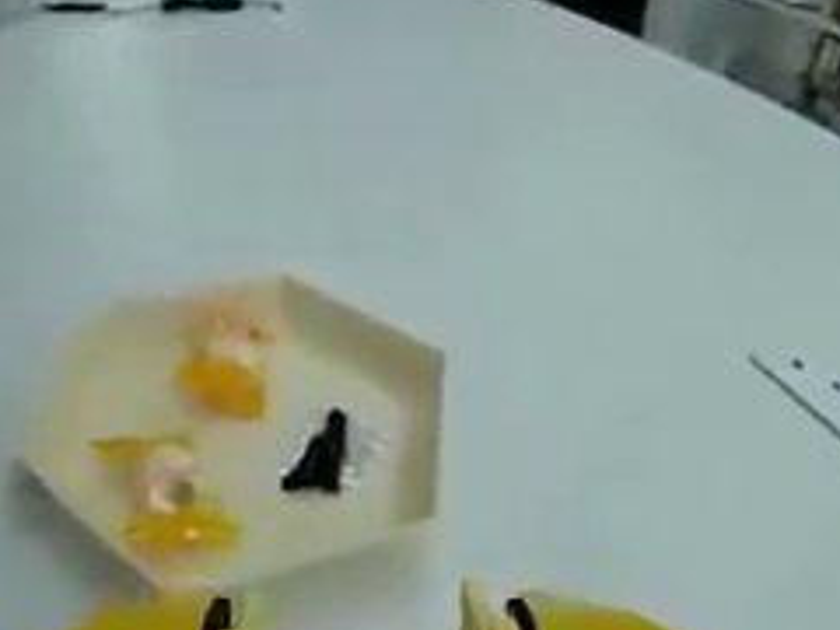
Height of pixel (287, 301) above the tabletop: 2.4 centimeters
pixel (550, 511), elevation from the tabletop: 0.0 centimeters
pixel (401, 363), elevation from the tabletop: 2.4 centimeters
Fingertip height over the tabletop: 16.6 centimeters
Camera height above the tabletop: 28.1 centimeters
